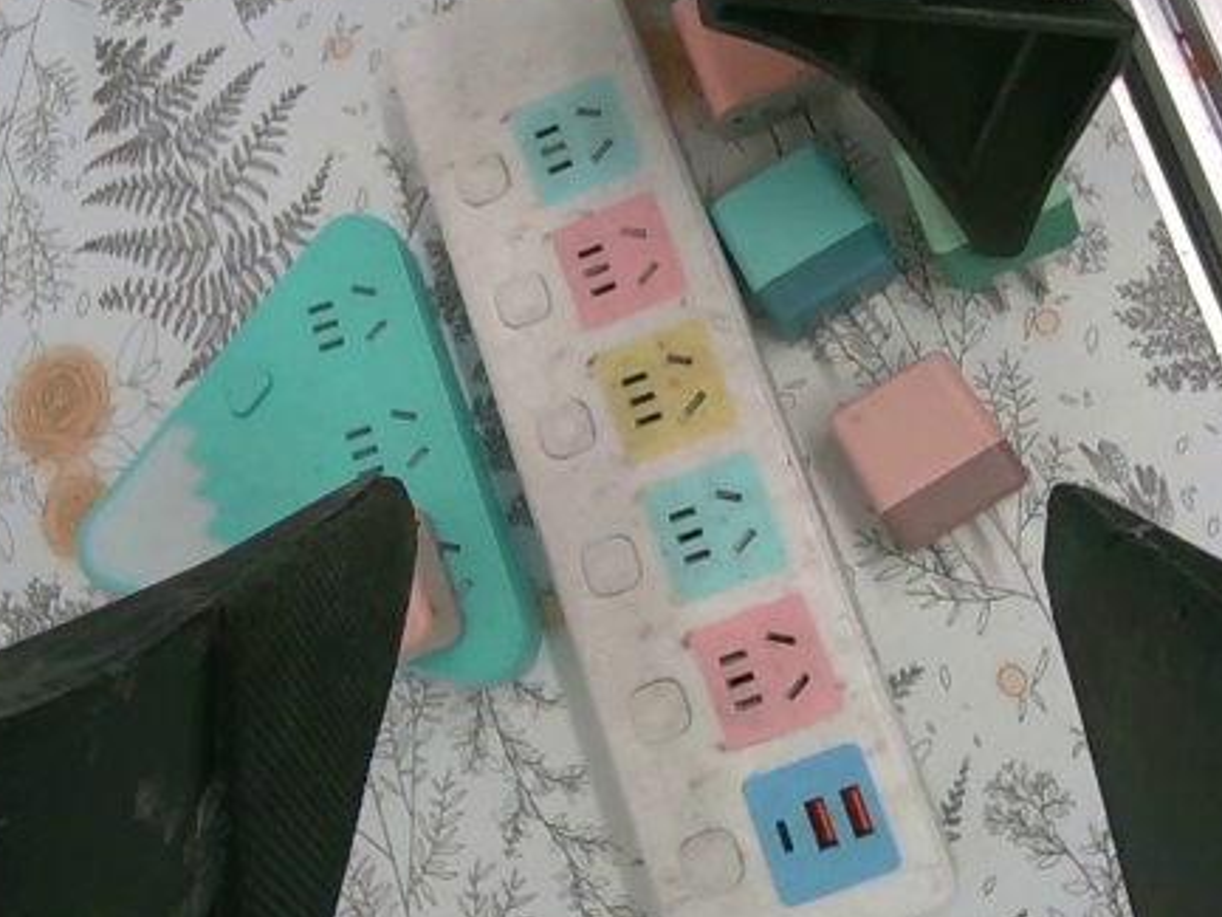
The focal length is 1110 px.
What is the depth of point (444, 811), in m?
0.339
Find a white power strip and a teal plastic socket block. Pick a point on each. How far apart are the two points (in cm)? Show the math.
White power strip: at (785, 816), depth ~ 29.4 cm
Teal plastic socket block: at (334, 390), depth ~ 33.2 cm
Difference across the image ~ 17.5 cm
Depth difference = 33.2 - 29.4 = 3.8 cm
Total distance = sqrt(difference across the image**2 + depth difference**2) = sqrt(17.5**2 + 3.8**2) = 17.9 cm
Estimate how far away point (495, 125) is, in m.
0.345
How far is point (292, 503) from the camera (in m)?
0.323
